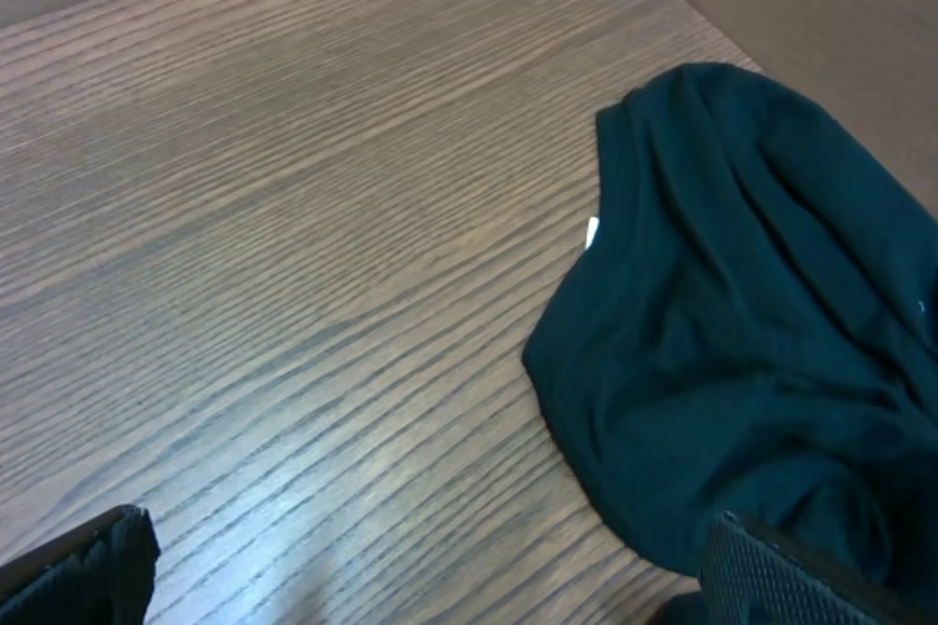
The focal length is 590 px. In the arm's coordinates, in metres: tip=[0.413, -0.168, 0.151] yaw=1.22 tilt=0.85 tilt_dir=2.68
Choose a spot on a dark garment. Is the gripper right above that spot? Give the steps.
Dark garment: pixel (768, 350)
Going straight down, the gripper lands at: (379, 562)
Gap right in the picture ≈ 0.178 m
Gap up in the picture ≈ 0.093 m
Picture right, in the arm's axes = (cos(yaw), sin(yaw)) = (cos(1.22), sin(1.22)) = (0.344, 0.939)
Picture up, in the arm's axes = (-sin(yaw), cos(yaw)) = (-0.939, 0.344)
Move = gap right × picture right + gap up × picture up = 0.178 × (0.344, 0.939) + 0.093 × (-0.939, 0.344) = (-0.026, 0.199) m
Goal = tip + move = (0.413, -0.168) + (-0.026, 0.199) = (0.387, 0.031) m
Length of the move = √((-0.026)² + 0.199²) = 0.201 m
Lined up (within 0.02 m)? 0.201 ≥ 0.02, so no
